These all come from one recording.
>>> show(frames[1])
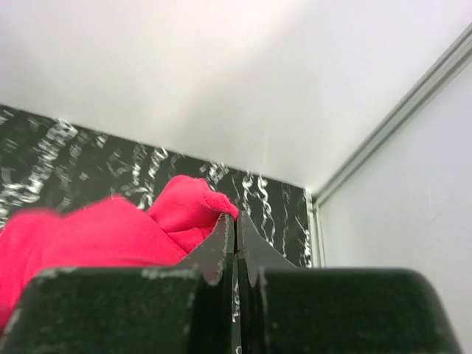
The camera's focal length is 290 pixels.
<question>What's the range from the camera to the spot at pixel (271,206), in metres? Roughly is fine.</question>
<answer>The spot at pixel (271,206) sits about 0.69 metres away.</answer>
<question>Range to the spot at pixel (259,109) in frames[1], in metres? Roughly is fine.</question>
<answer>0.58 metres or so.</answer>
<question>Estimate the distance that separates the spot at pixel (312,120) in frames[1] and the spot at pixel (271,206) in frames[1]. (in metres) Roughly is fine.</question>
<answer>I'd say 0.22 metres.</answer>
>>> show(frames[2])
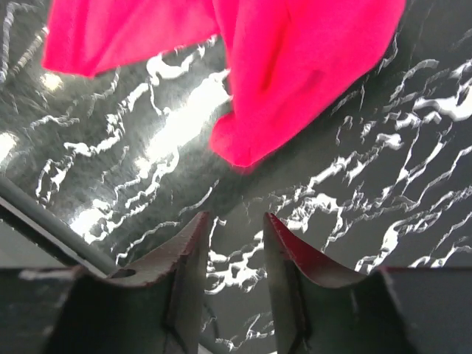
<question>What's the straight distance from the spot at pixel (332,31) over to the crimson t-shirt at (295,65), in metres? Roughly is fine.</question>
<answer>It comes to 0.03 metres.</answer>
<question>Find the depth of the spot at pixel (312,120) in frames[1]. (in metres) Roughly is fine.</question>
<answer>Looks like 0.59 metres.</answer>
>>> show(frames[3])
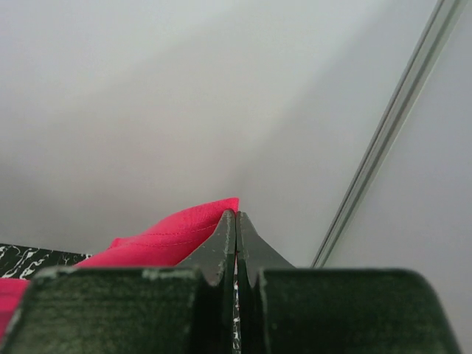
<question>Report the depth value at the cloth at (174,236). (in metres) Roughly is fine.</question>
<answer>It's about 0.15 metres away.</answer>
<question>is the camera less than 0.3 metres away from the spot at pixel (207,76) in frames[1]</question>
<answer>No.</answer>
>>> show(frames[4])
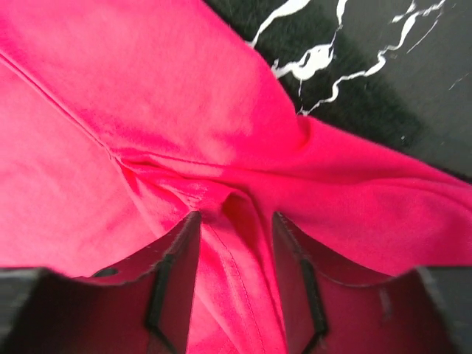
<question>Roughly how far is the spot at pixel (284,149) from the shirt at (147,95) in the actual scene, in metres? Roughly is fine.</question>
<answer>Approximately 0.08 metres.</answer>
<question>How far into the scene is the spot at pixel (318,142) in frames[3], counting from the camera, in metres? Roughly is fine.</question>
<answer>Depth: 0.60 metres.</answer>
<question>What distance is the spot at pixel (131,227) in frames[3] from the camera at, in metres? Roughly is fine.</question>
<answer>It's roughly 0.76 metres from the lens.</answer>
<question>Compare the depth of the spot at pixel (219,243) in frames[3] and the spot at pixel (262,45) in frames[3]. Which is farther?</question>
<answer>I'd go with the spot at pixel (262,45) in frames[3].</answer>
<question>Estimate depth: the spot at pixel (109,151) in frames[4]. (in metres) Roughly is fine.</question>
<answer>Depth: 0.16 metres.</answer>
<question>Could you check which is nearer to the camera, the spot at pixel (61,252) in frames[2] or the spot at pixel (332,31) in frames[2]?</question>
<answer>The spot at pixel (332,31) in frames[2] is in front.</answer>
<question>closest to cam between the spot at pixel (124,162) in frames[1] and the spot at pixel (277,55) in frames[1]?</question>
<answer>It's the spot at pixel (277,55) in frames[1].</answer>
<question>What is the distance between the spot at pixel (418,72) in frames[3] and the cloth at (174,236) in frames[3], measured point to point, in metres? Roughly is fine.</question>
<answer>That's roughly 0.53 metres.</answer>
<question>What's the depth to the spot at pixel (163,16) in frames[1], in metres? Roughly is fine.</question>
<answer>Roughly 0.46 metres from the viewpoint.</answer>
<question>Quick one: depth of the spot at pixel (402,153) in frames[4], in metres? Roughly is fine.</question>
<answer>About 0.14 metres.</answer>
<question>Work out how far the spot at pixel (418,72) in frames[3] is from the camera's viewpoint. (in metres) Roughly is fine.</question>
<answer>Approximately 0.49 metres.</answer>
